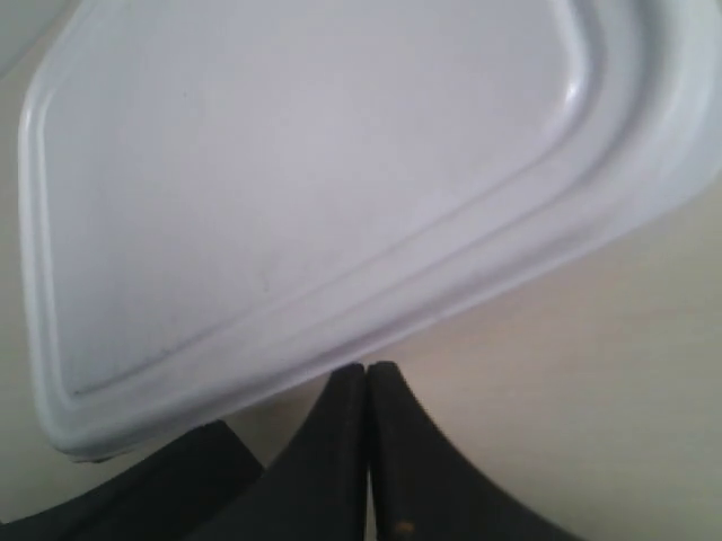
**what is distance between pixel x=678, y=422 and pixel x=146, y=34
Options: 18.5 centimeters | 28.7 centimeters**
28.7 centimeters

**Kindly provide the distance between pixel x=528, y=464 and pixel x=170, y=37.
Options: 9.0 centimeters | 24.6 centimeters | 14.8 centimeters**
24.6 centimeters

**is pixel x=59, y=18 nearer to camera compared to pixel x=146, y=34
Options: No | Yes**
No

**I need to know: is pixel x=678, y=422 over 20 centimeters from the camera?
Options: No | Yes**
No

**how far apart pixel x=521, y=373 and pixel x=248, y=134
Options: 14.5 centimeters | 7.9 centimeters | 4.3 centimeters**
14.5 centimeters

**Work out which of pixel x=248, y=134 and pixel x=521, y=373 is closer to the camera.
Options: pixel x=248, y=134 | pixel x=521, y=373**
pixel x=521, y=373

